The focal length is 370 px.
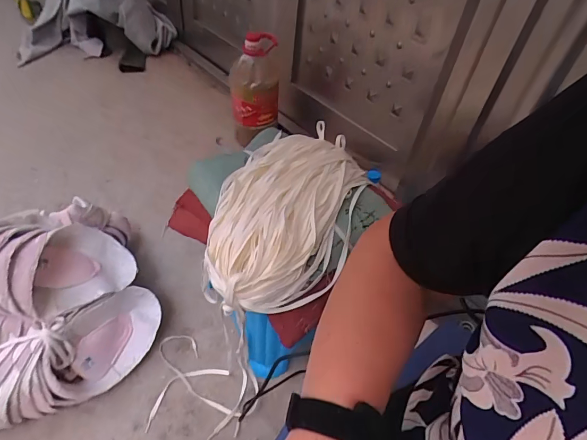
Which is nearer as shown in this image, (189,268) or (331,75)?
(189,268)

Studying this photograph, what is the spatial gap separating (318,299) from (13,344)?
512 millimetres

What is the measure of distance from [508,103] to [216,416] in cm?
73.5

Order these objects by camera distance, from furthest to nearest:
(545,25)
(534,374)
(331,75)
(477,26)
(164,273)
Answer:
(331,75) > (164,273) > (477,26) > (545,25) > (534,374)

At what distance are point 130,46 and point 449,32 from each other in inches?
58.27

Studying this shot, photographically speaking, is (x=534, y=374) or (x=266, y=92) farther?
(x=266, y=92)

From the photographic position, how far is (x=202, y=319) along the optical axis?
825 mm

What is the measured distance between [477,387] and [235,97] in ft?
3.586

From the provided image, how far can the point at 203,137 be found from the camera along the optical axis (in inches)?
50.65

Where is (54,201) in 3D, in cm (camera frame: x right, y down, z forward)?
(-71.0, -5.4, 108.5)

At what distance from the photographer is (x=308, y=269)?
1.795 ft

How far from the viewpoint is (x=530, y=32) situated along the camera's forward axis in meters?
0.520

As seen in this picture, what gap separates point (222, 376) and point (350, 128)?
3.066 ft

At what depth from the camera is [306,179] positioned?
0.617m

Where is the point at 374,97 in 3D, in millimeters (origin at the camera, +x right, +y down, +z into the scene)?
(235, -356, 1077)

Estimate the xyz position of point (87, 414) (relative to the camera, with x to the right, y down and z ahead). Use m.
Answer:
(-0.381, 0.360, 0.678)

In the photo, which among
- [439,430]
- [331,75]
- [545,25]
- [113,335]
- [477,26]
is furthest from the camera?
[331,75]

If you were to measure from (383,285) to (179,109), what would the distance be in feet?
3.638

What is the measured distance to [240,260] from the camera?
0.542m

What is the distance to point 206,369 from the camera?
746mm

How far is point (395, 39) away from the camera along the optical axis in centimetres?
94.5

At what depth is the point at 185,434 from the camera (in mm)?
670
